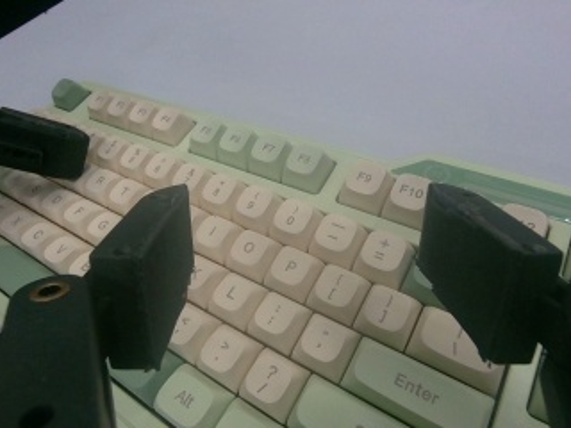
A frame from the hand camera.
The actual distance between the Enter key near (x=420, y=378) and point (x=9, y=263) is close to 179mm.
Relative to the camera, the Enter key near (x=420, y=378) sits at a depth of 116mm.
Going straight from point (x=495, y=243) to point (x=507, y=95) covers 195mm.
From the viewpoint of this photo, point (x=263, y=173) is 177mm away.
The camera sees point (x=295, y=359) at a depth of 128mm.
